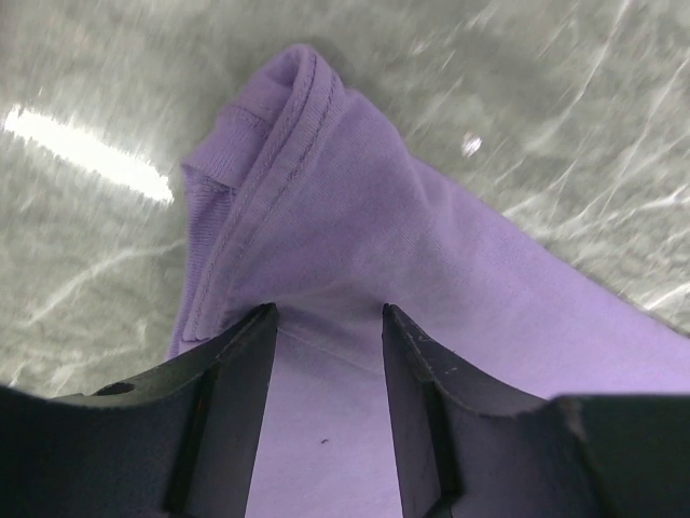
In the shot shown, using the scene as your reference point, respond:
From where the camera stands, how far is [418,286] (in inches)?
6.16

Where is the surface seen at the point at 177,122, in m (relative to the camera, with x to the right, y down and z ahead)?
(-0.047, -0.040, 0.119)

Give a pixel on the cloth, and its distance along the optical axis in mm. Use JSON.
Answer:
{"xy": [431, 237], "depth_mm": 147}

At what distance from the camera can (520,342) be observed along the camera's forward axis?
7.31 inches

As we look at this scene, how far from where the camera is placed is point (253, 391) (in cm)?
12.0

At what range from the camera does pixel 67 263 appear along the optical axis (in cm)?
13.1

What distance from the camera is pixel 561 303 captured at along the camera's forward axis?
0.18 meters

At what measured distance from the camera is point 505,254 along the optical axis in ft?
0.53

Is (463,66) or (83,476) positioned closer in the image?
(83,476)

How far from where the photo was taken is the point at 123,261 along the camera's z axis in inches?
5.30

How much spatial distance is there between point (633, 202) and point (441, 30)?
0.350 feet

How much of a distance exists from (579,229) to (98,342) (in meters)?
0.18

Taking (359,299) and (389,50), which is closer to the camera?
(389,50)

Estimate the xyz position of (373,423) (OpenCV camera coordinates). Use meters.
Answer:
(0.014, 0.074, 0.192)

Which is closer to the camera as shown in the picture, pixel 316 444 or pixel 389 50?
pixel 389 50

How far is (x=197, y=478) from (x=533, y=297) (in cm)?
14.7

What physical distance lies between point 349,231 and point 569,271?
0.329 ft

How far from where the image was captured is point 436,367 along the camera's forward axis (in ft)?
0.29
